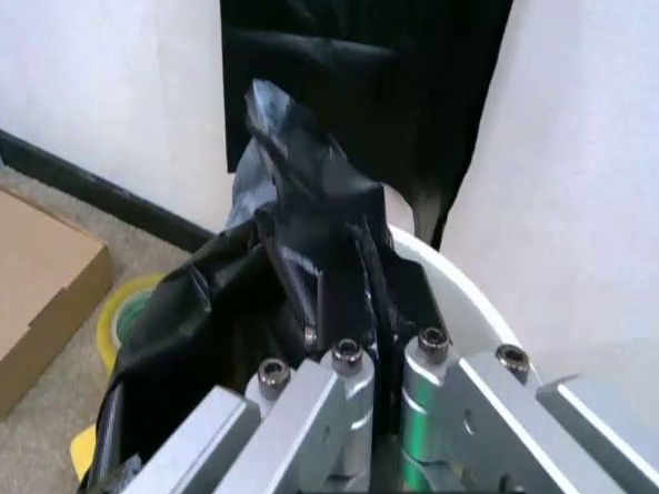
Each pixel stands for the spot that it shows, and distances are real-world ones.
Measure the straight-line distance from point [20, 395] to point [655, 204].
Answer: Approx. 27.6 inches
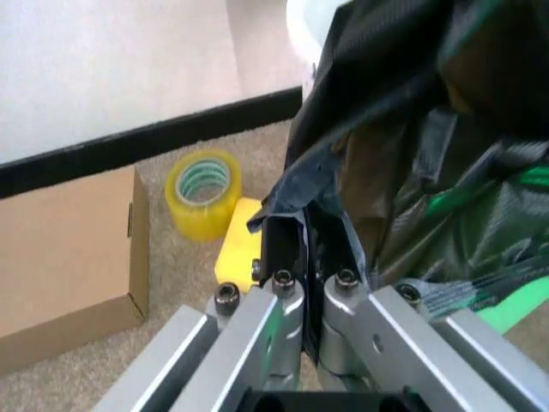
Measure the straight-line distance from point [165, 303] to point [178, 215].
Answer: Approx. 3.8 inches
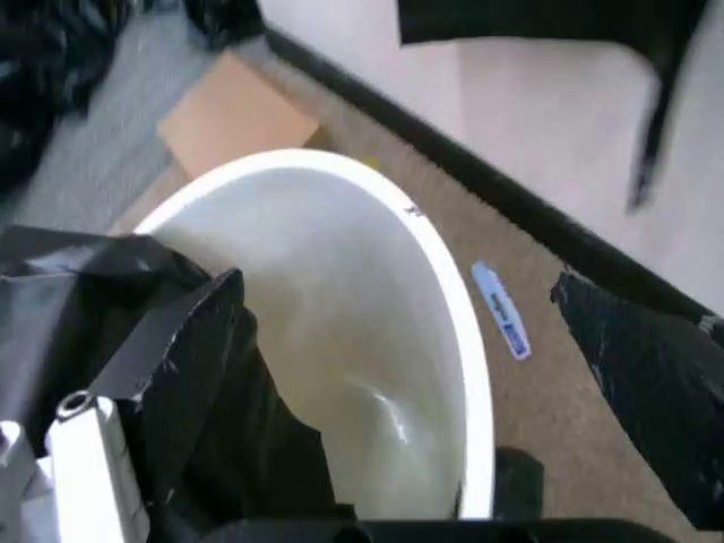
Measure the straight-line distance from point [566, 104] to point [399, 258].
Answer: Approx. 9.5 inches
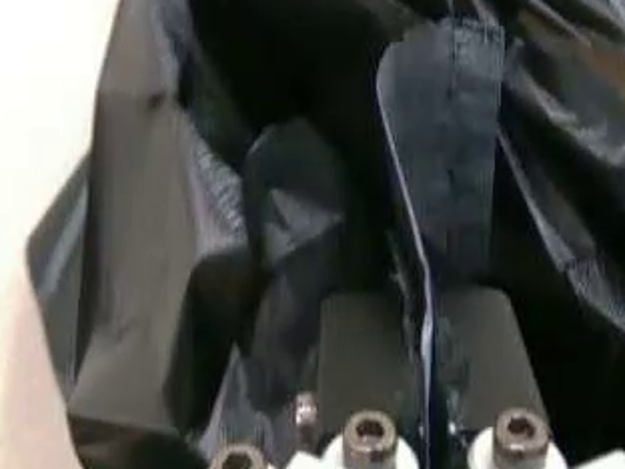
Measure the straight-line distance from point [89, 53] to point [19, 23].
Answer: Approx. 1.2 inches
